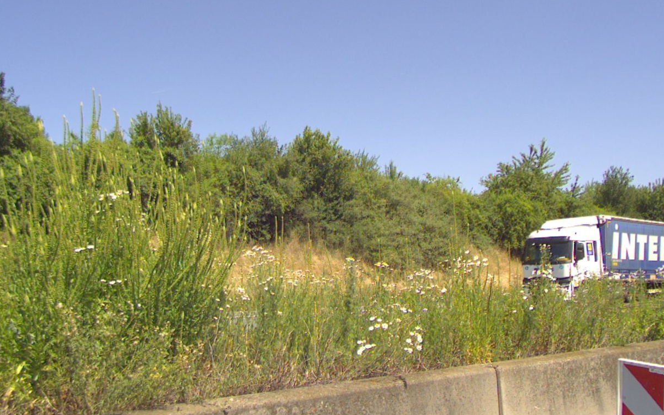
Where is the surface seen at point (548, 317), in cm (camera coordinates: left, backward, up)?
(-167, -441, -83)

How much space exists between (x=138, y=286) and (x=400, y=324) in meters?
2.25

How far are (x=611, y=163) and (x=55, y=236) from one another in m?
63.6

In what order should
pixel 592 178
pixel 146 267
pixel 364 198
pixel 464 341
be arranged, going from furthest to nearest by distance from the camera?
pixel 592 178 > pixel 364 198 > pixel 464 341 > pixel 146 267

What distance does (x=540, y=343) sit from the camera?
164 inches

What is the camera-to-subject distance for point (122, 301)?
252 centimetres

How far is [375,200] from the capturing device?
37.0 meters

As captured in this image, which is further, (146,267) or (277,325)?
(277,325)

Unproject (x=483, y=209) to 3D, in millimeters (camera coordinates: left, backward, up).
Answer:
(-11623, -43970, -249)

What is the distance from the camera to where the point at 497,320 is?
4.55 m

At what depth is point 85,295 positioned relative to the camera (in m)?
2.66

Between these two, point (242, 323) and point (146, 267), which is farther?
point (242, 323)

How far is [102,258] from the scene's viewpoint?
113 inches

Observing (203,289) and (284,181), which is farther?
(284,181)

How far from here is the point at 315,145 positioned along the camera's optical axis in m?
36.2

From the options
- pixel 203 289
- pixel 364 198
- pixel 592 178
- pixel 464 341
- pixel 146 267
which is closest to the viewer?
pixel 146 267

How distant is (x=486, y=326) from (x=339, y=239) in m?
29.6

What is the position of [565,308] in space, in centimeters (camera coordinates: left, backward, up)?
(-183, -448, -77)

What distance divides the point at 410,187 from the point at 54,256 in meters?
39.0

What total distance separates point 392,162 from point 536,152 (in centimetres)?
1512

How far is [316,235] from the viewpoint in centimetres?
3368

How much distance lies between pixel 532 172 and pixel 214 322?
170 ft

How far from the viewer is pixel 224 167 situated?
103ft
